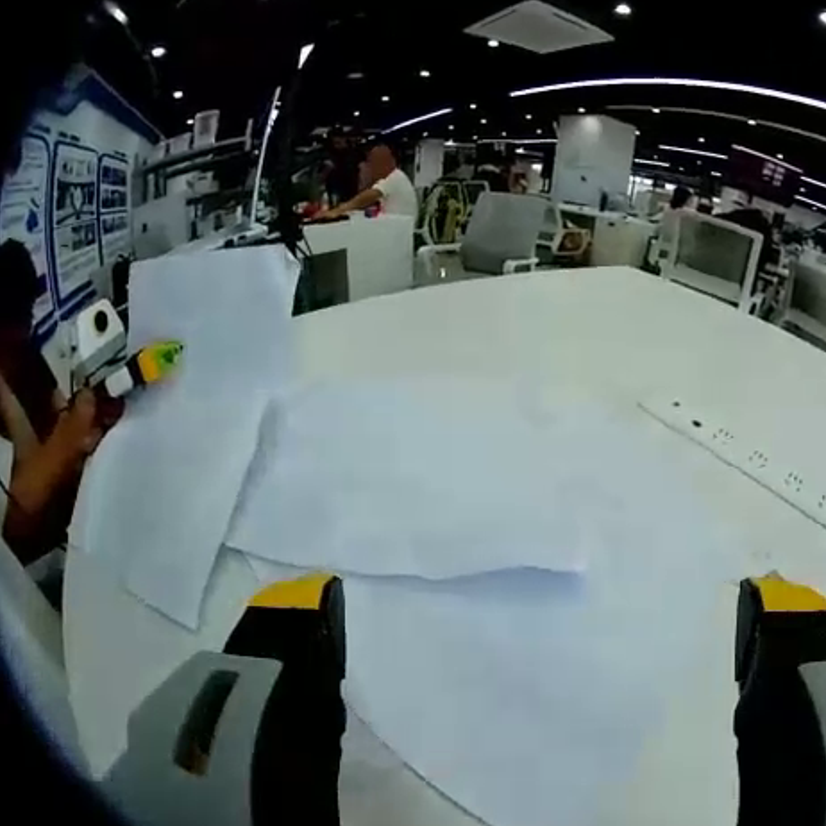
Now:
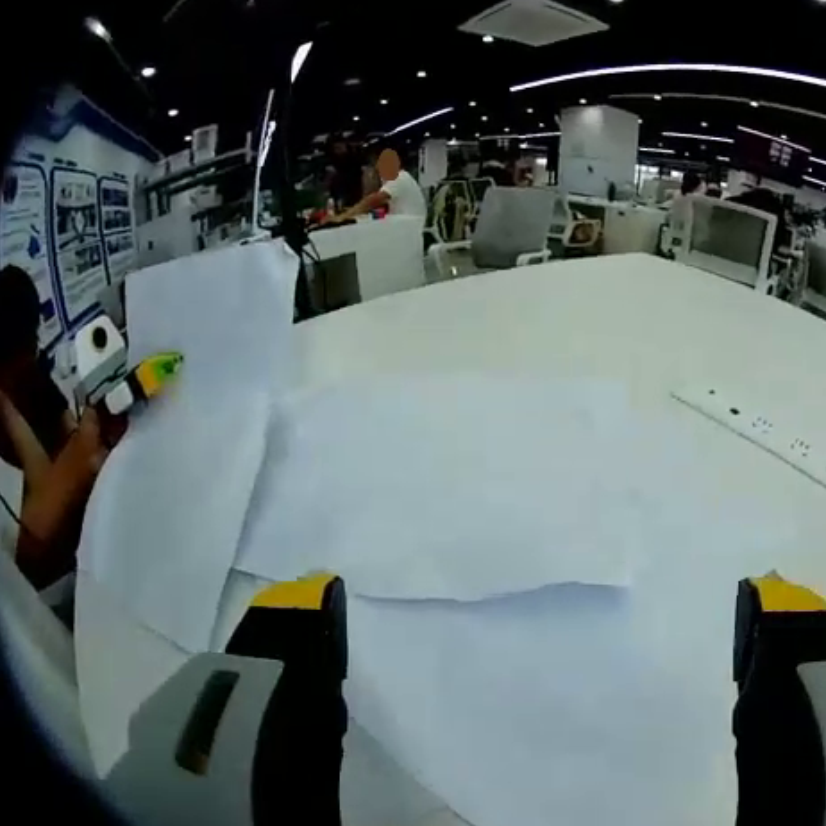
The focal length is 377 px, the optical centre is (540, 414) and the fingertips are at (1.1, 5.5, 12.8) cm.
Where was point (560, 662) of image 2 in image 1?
[519, 638]
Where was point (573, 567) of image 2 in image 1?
[534, 553]
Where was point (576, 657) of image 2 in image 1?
[534, 634]
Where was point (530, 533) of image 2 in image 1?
[496, 522]
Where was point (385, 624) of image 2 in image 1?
[361, 601]
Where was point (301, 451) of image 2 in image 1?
[290, 439]
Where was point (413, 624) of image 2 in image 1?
[386, 600]
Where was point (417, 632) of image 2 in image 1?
[389, 606]
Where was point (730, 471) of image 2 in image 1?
[687, 477]
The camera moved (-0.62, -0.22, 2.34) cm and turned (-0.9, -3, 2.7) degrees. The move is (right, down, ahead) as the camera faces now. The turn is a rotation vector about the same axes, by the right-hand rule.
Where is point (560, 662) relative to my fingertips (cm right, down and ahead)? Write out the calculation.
Same point in image 1: (519, 638)
Lens distortion: too large to triangulate
Depth ≈ 14.4 cm
Right of the camera ≈ 0.9 cm
Down from the camera ≈ 11.2 cm
Offset = (right, down, depth) − fingertips = (0.9, 11.2, 14.4) − (1.1, 5.5, 12.8) = (-0.2, 5.7, 1.6) cm
Between the fingers? no
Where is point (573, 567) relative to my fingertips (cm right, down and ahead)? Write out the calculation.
Same point in image 1: (534, 553)
Lens distortion: too large to triangulate
Depth ≈ 18.8 cm
Right of the camera ≈ 1.7 cm
Down from the camera ≈ 8.1 cm
Offset = (right, down, depth) − fingertips = (1.7, 8.1, 18.8) − (1.1, 5.5, 12.8) = (0.6, 2.6, 6.0) cm
Between the fingers? no
